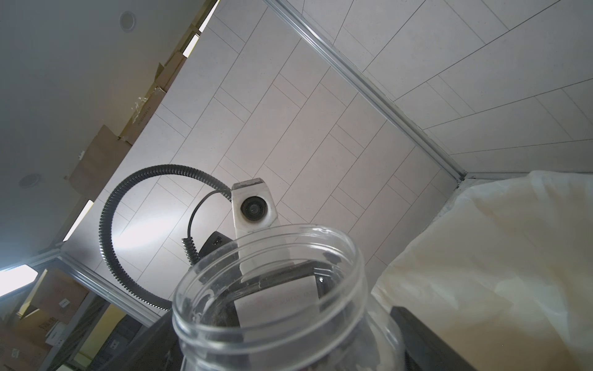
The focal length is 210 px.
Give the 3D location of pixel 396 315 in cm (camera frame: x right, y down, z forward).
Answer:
(4.8, 4.9, 9.2)

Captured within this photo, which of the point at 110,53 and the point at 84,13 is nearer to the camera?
the point at 84,13

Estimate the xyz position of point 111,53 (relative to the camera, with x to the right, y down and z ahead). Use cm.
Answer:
(-131.1, -100.0, 154.8)

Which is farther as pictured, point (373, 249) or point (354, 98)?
point (373, 249)

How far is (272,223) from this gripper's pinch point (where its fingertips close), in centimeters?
11.5

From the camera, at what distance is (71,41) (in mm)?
1295

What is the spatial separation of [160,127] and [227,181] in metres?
0.273

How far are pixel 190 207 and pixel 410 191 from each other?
761 mm

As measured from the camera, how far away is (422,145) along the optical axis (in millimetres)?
678

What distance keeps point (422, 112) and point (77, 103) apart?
7.078ft

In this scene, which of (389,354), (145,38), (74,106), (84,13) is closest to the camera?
(389,354)

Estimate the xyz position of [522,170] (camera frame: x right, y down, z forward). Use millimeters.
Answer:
(595, -64, 525)

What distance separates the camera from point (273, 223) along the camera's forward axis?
0.679 feet

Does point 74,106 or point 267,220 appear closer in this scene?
point 267,220

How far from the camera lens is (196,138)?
2.271ft

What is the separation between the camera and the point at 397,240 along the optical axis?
743 millimetres

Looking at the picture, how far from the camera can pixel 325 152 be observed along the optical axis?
2.296ft

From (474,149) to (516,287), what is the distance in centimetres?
47.6

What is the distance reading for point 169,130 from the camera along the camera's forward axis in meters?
0.690

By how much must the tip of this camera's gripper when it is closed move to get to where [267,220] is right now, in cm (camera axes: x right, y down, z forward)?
(-2.0, -2.9, 10.6)

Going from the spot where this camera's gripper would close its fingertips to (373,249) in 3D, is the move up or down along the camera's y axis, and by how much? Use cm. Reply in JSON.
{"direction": "down", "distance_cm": 12.8}

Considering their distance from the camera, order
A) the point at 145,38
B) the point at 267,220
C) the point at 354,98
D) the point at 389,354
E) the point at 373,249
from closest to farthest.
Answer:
the point at 389,354
the point at 267,220
the point at 354,98
the point at 373,249
the point at 145,38

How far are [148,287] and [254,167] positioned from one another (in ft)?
1.809

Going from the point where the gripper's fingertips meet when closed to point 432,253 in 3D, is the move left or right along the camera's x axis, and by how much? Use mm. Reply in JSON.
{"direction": "right", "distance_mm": 177}

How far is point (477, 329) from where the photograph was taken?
276 mm

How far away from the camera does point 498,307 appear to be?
262mm

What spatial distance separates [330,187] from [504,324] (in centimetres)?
50.3
